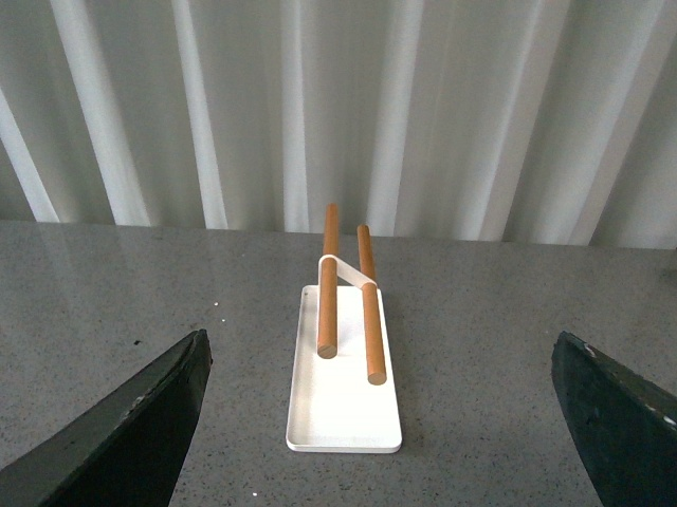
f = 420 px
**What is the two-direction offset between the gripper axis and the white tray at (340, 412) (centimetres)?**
left by 0.6, down by 26.4

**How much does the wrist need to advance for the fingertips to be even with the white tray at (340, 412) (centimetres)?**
20.3

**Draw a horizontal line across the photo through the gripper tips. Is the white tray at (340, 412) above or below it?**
below

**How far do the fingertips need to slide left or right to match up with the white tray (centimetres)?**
left by 0.6

